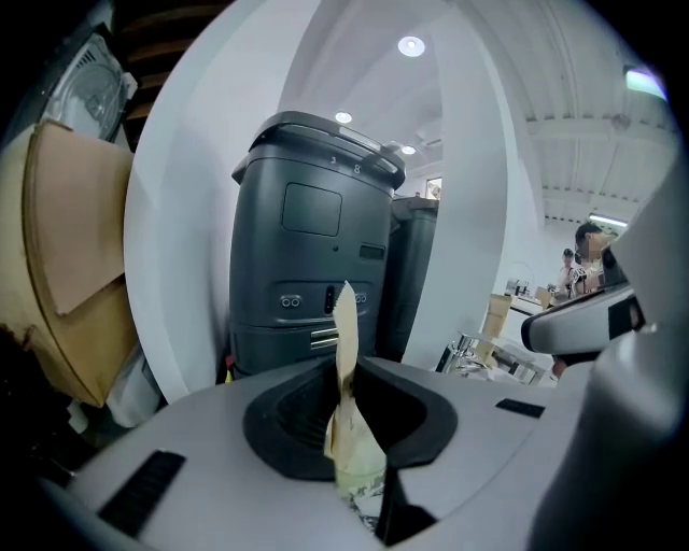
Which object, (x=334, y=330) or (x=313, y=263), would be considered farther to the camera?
(x=334, y=330)

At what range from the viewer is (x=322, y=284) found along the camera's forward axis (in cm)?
46.1

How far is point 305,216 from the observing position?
39.5cm

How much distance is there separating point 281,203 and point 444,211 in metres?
0.523

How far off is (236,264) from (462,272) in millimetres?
660

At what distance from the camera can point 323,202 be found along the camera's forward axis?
40.7 cm

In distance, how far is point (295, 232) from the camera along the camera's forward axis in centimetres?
39.4

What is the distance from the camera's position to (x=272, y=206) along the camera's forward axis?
1.180 ft

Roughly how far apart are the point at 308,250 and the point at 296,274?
73mm

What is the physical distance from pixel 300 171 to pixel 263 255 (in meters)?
0.233

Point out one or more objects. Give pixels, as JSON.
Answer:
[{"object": "paper-wrapped toothbrush", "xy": [346, 320]}]

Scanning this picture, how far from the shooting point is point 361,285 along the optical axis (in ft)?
1.752

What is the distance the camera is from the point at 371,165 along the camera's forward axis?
1.452ft

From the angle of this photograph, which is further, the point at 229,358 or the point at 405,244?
the point at 405,244

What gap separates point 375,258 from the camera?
1.789ft

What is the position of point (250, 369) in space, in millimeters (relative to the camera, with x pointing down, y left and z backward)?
(293, 294, -432)

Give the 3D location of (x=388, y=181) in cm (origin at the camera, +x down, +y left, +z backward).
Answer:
(-33.4, -15.5, -50.8)

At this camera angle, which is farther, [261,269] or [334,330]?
[334,330]
